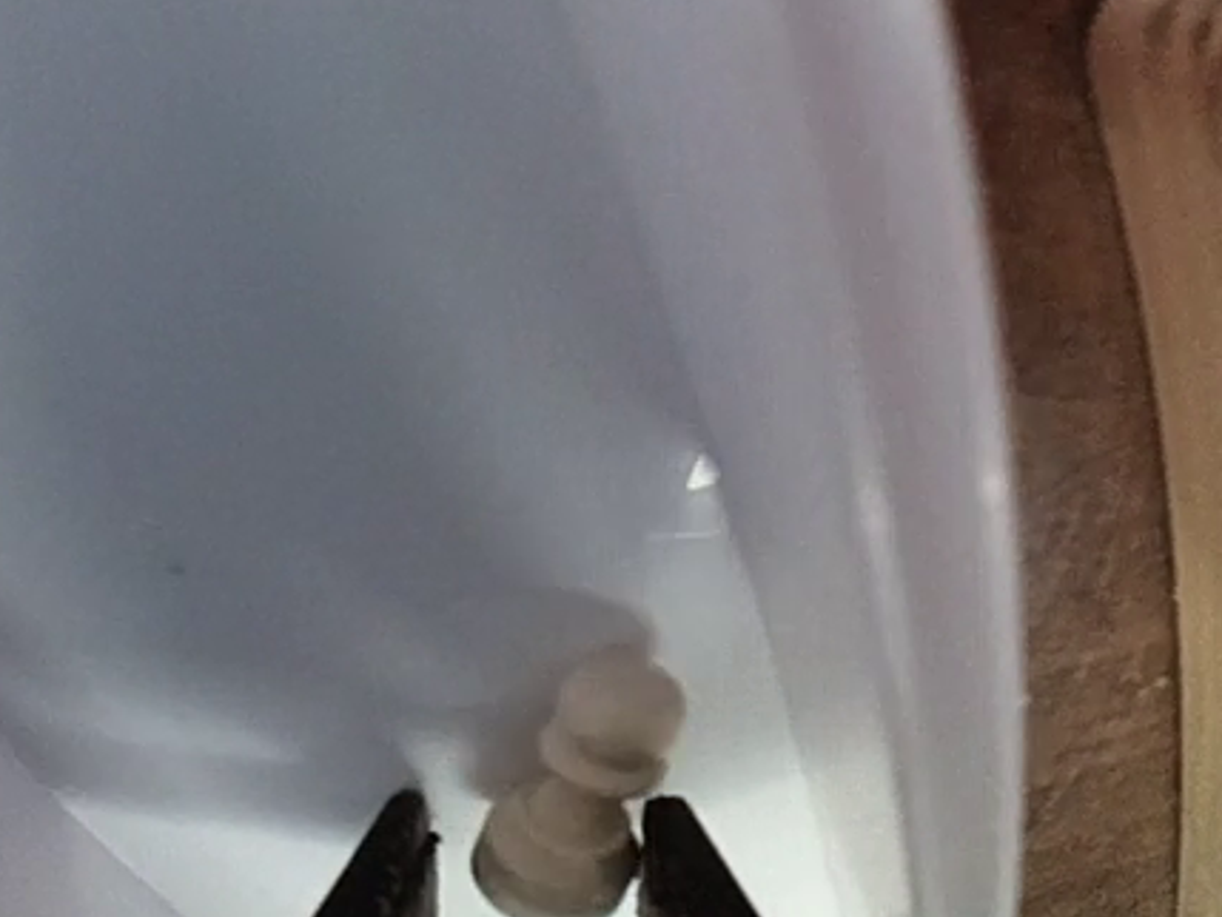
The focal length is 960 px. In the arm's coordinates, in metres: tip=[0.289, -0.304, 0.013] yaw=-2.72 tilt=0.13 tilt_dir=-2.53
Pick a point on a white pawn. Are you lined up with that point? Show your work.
White pawn: at (556, 852)
Where the gripper would land: (539, 838)
Gap right in the picture ≈ 0.000 m
Gap up in the picture ≈ 0.005 m
Picture right, in the arm's axes = (cos(yaw), sin(yaw)) = (cos(-2.72), sin(-2.72)) = (-0.912, -0.409)
Picture up, in the arm's axes = (-sin(yaw), cos(yaw)) = (0.409, -0.912)
Move = gap right * picture right + gap up * picture up = 0.000 * (-0.912, -0.409) + 0.005 * (0.409, -0.912) = (0.002, -0.005) m
Goal = tip + move = (0.289, -0.304) + (0.002, -0.005) = (0.291, -0.309) m
Length of the move = sqrt(0.002^2 + (-0.005)^2) = 0.005 m
Lined up (within 0.02 m)? 0.005 < 0.02, so yes
